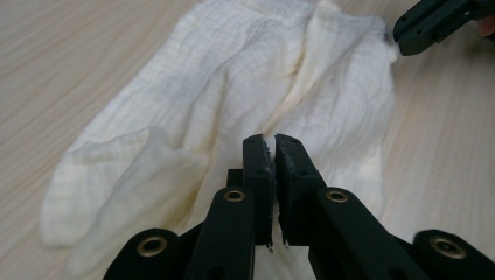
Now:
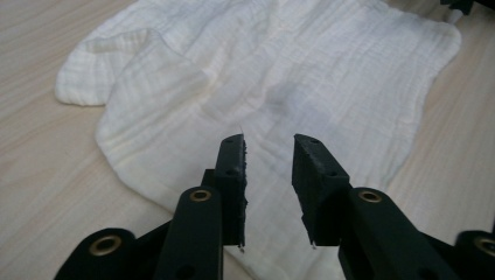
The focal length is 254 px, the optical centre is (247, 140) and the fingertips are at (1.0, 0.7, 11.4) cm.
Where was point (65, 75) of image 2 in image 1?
[51, 208]
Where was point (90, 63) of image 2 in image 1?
[81, 181]
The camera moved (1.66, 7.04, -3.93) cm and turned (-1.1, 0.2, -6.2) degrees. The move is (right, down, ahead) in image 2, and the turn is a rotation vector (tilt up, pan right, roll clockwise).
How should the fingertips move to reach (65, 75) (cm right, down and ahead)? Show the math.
Same point in image 1: (51, 208)
Lens distortion: small
With the camera's turn undone = (51, 208) rotated by (1.1, -0.2, 6.2) degrees = (44, 181)
Shift in y = 181 - 75 = 106 px
Pixels from centre = 181 - 140 = 41 px
Depth = (focal length × move down - pixels from centre × move ahead) / shift = (254 × 7.04 - 41 × (-3.93)) / 106 = (1788.16 - (-161.13)) / 106 = 1949.29 / 106 = 18.4 cm
Right of the camera = (x - centre x) × depth / focal length = (65 - 247) × 18.4 / 254 = -13.2 cm
Down from the camera = (y - centre y) × depth / focal length = (75 - 140) × 18.4 / 254 = -4.7 cm
From the fingertips = (right, down, depth) - fingertips = (-13.2, -4.7, 18.4) - (1.0, 0.7, 11.4) = (-14.2, -5.4, 7.0) cm
Would closing now pinch that exact spot? no
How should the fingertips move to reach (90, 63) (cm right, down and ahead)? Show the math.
Same point in image 1: (81, 181)
Lens distortion: small
With the camera's turn undone = (81, 181) rotated by (1.1, -0.2, 6.2) degrees = (77, 158)
Shift in y = 158 - 63 = 95 px
Pixels from centre = 158 - 140 = 18 px
Depth = (focal length × move down - pixels from centre × move ahead) / shift = (254 × 7.04 - 18 × (-3.93)) / 95 = (1788.16 - (-70.74)) / 95 = 1858.9 / 95 = 19.6 cm
Right of the camera = (x - centre x) × depth / focal length = (90 - 247) × 19.6 / 254 = -12.1 cm
Down from the camera = (y - centre y) × depth / focal length = (63 - 140) × 19.6 / 254 = -5.9 cm
From the fingertips = (right, down, depth) - fingertips = (-12.1, -5.9, 19.6) - (1.0, 0.7, 11.4) = (-13.1, -6.6, 8.2) cm
Would closing now pinch that exact spot? no
